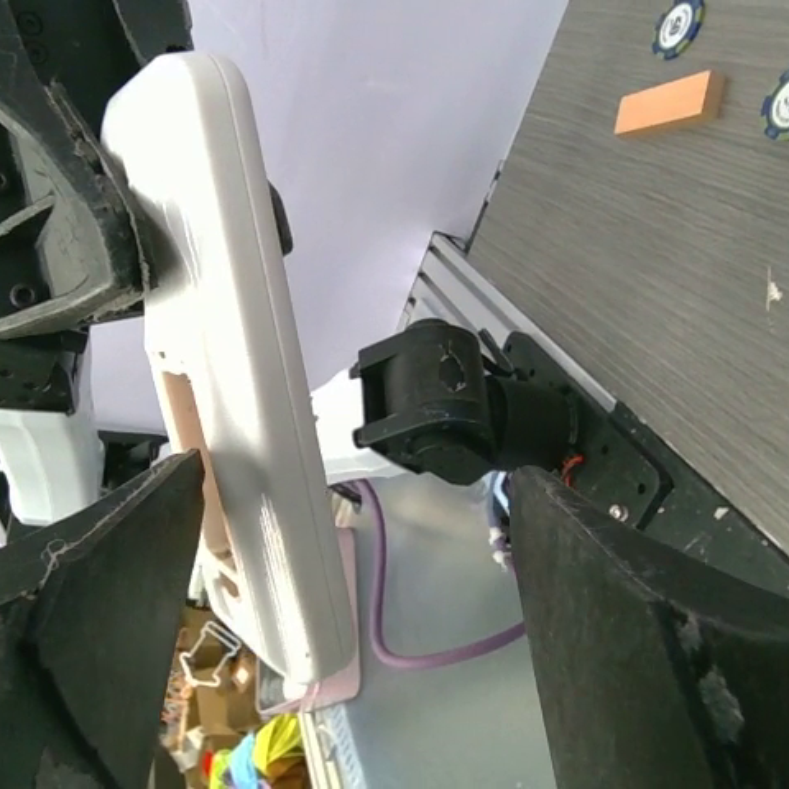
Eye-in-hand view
the white plastic battery cover at pixel column 181, row 140 left/right of gripper - Left.
TCP approach distance the white plastic battery cover at pixel column 181, row 140 - 31 mm.
